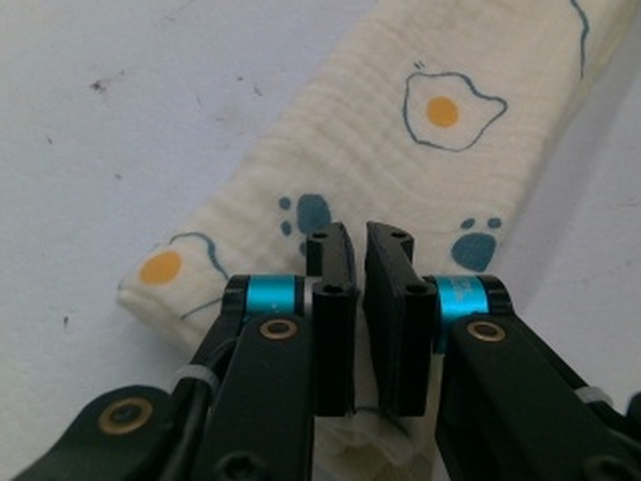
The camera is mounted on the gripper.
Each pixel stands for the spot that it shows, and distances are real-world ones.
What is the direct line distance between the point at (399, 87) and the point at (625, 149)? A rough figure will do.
3 in.

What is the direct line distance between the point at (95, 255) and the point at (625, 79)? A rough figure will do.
7 in.

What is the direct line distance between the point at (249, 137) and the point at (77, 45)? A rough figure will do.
3 in.

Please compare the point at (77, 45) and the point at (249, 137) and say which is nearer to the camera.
The point at (249, 137).

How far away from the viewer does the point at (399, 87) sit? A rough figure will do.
6 in.

